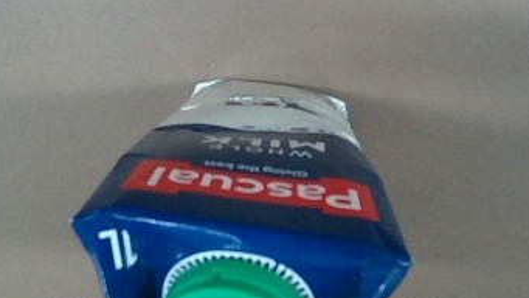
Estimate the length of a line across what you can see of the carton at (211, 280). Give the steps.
Physical span ≈ 5.8 cm
Endpoints: (101, 280), (402, 280)
Span in the image = 402 - 101 = 301 px
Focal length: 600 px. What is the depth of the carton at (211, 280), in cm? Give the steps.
Depth = focal length * physical span / span in the image = 600 * 5.8 / 301 = 11.6 cm
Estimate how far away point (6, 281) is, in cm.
32.1
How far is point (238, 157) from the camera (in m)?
0.15
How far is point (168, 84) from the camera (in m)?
0.30
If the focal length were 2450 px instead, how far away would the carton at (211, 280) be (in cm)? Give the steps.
Depth = focal length * physical span / span in the image = 2450 * 5.8 / 301 = 47.2 cm
